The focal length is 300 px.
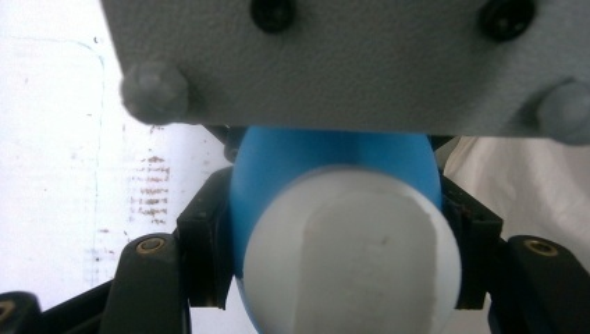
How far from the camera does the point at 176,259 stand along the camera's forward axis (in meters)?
0.067

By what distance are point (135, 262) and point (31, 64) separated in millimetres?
377

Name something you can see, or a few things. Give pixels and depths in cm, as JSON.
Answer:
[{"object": "blue bottle", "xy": [334, 156], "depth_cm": 7.2}]

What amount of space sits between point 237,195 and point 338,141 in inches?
1.19

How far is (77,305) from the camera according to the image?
2.48 inches

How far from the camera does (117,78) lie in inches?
12.62

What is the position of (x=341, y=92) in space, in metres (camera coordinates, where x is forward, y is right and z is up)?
(0.043, 0.007, 0.011)

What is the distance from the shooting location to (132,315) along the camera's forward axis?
5.2cm

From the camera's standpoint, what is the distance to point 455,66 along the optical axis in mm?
41

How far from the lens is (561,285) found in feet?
0.192

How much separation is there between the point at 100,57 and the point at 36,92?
0.078 m

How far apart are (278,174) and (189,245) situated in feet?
0.092

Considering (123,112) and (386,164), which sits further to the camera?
(123,112)

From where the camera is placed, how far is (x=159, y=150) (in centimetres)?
32.2

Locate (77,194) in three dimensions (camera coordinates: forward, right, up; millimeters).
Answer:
(322, -234, -29)

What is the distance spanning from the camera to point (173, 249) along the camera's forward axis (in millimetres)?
71

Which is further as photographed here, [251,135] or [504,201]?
[504,201]
